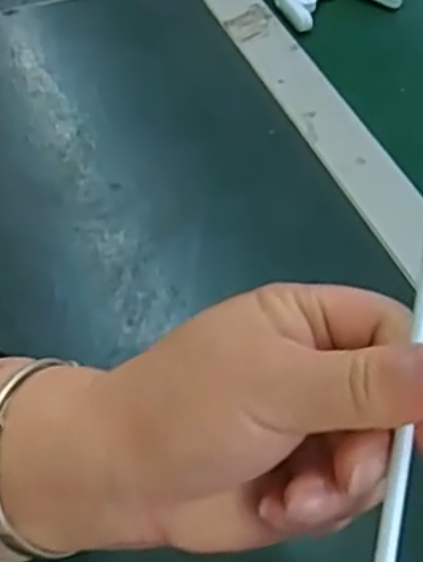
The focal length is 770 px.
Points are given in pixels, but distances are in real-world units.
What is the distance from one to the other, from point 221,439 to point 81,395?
5.0cm

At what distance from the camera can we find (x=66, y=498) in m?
0.239

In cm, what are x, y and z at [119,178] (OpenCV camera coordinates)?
(-5.2, -5.8, 43.5)

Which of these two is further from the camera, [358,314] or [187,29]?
[187,29]

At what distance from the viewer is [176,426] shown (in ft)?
0.724

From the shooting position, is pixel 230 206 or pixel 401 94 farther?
pixel 401 94

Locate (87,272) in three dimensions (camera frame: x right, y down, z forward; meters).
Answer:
(-0.064, -0.005, 0.401)

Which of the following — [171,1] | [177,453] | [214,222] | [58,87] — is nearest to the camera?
[177,453]

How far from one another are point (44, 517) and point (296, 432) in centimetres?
8.5

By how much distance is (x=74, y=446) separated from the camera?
0.233m

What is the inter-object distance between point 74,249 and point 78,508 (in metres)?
0.193

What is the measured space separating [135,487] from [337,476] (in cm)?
5.8

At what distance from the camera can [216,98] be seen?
1.561 feet

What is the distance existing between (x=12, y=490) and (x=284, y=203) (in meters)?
0.232

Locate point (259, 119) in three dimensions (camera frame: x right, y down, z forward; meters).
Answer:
(0.030, -0.100, 0.469)

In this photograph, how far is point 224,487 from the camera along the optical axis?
0.230 metres

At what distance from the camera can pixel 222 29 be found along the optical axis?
1.712 ft

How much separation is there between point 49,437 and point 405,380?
105mm

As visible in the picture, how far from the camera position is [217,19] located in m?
0.535

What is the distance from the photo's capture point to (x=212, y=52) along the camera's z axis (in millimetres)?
504

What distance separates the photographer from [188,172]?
44.2 centimetres

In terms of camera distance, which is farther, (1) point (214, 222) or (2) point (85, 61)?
(2) point (85, 61)

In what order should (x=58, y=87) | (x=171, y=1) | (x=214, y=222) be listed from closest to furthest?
(x=214, y=222)
(x=58, y=87)
(x=171, y=1)
